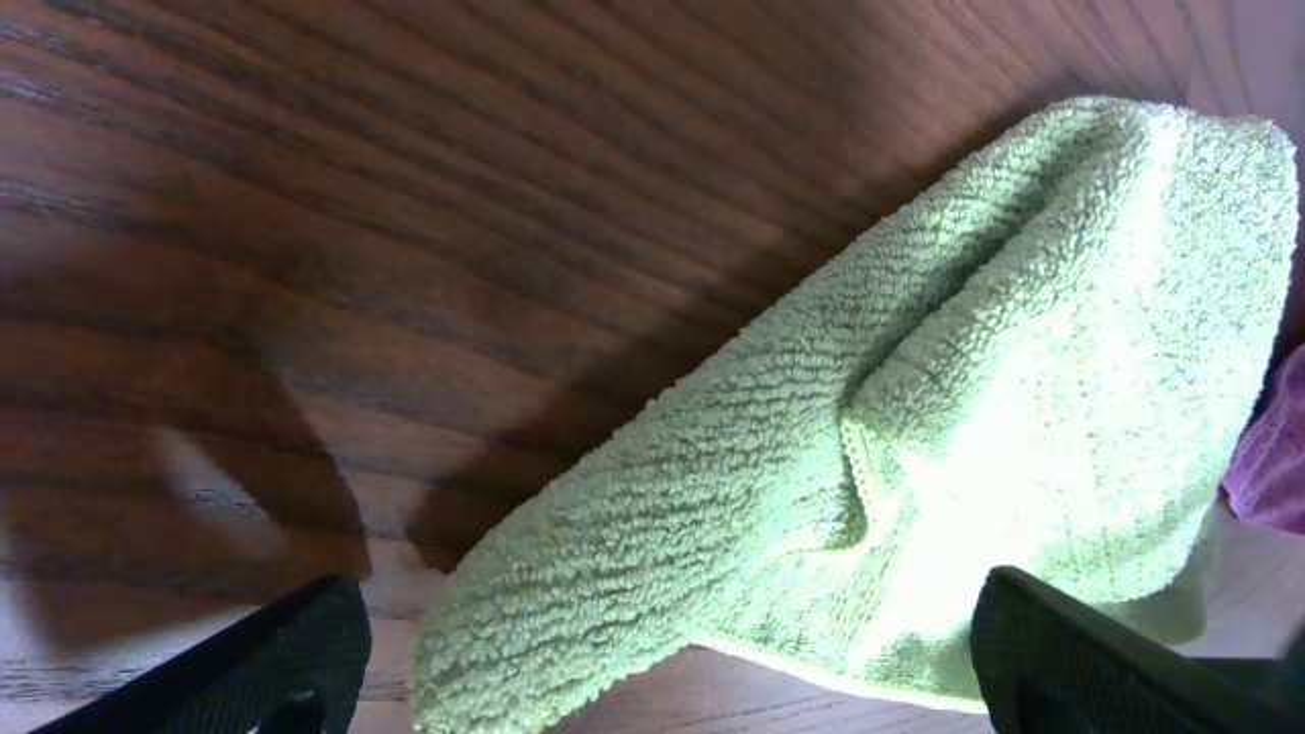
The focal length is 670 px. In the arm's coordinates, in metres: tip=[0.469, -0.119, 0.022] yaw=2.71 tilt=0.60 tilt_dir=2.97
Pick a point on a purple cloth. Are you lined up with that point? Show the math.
Purple cloth: pixel (1267, 469)
Spot straight below the gripper: (636, 588)
Gap right in the picture: about 0.388 m
Gap up in the picture: about -0.087 m (as if seen from straight overhead; perspective puts the point's pixel above the landing spot)
Picture right, in the arm's axes = (cos(yaw), sin(yaw)) = (cos(2.71), sin(2.71)) = (-0.908, 0.418)
Picture up, in the arm's axes = (-sin(yaw), cos(yaw)) = (-0.418, -0.908)
Move = gap right * picture right + gap up * picture up = 0.388 * (-0.908, 0.418) + (-0.087) * (-0.418, -0.908) = (-0.316, 0.241) m
Goal = tip + move = (0.469, -0.119) + (-0.316, 0.241) = (0.153, 0.122) m
Length of the move = sqrt((-0.316)^2 + 0.241^2) = 0.397 m
Lined up (within 0.02 m)? 0.397 >= 0.02, so no
